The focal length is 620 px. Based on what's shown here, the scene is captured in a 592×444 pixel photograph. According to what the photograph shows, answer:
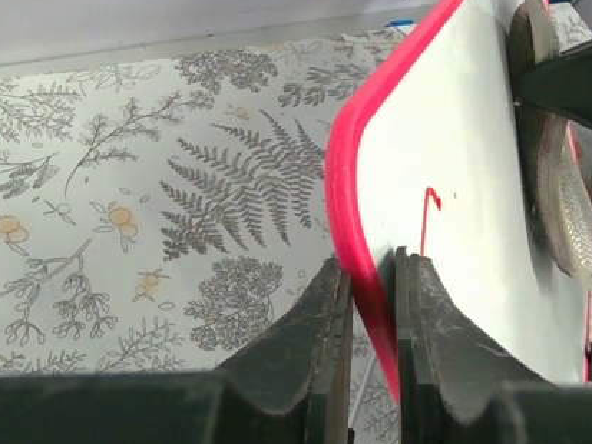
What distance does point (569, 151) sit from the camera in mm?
299

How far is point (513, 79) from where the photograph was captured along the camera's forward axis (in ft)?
0.944

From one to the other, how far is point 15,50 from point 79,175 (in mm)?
96

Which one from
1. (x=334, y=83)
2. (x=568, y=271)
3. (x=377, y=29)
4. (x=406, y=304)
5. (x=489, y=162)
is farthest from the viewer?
(x=377, y=29)

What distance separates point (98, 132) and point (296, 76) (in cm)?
16.7

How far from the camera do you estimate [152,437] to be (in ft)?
0.113

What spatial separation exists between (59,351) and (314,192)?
0.196 meters

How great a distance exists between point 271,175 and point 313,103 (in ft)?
0.281

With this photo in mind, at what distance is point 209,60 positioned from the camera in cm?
47.0

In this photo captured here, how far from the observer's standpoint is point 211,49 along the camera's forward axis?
1.576 feet

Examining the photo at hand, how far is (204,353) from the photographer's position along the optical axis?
14.38 inches

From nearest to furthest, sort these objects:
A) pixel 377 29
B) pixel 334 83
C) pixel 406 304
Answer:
pixel 406 304 < pixel 334 83 < pixel 377 29

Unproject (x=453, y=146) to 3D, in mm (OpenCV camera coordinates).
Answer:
(52, -25, 196)

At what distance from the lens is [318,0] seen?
1.770 ft

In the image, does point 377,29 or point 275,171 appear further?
point 377,29

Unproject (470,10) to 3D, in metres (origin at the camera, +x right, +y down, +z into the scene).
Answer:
(0.071, -0.086, 0.240)

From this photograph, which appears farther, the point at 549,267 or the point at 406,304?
the point at 549,267

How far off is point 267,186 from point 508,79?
199 millimetres

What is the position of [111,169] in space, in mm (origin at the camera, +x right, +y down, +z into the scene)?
(-111, -32, 396)

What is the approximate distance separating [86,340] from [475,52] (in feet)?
0.807

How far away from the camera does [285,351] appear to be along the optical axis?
91 mm

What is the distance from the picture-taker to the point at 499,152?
0.254 meters

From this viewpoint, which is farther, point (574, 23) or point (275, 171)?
point (574, 23)
